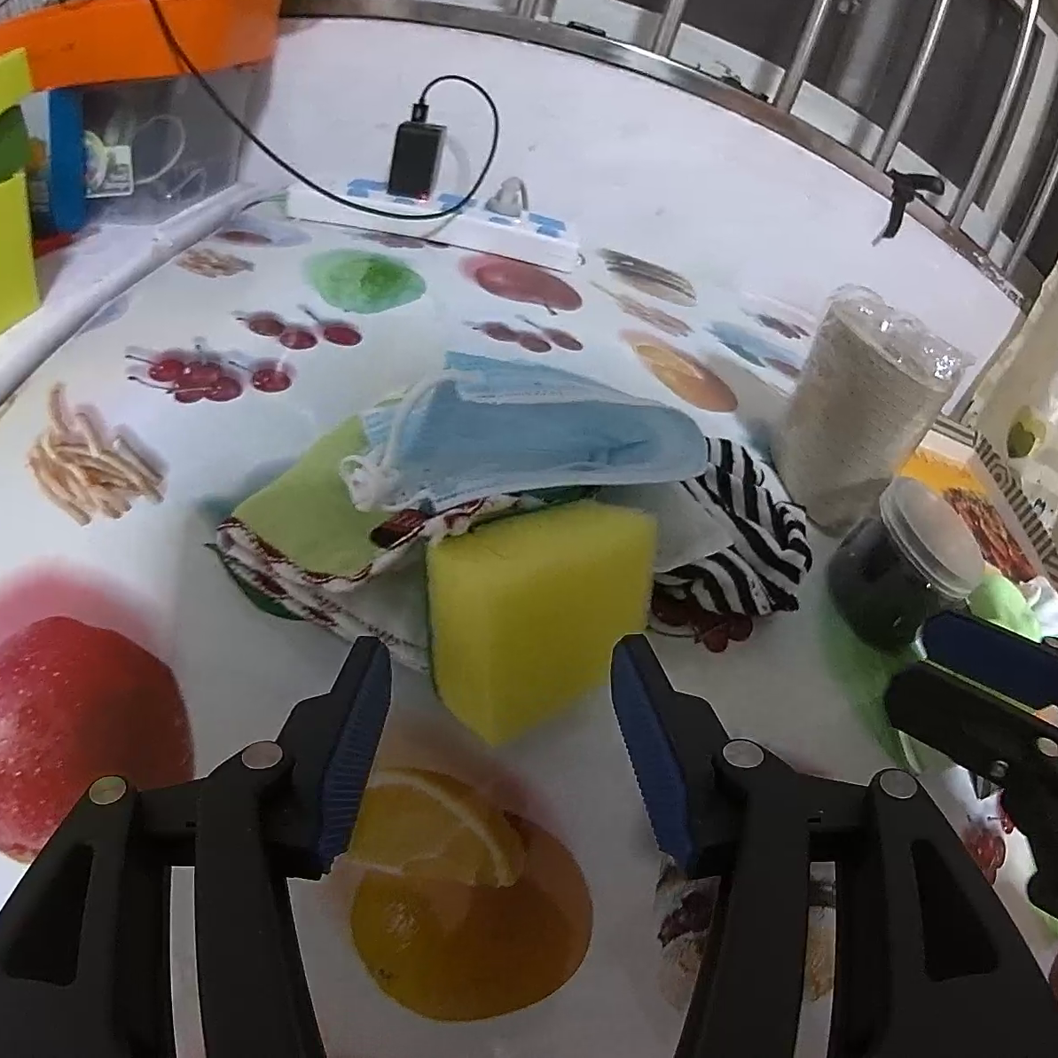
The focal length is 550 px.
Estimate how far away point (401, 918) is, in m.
0.111
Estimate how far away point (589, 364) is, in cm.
32.0
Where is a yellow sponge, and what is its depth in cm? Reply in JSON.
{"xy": [536, 599], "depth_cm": 12.0}
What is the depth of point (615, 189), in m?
0.485
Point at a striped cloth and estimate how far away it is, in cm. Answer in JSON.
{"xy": [753, 579], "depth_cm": 18.0}
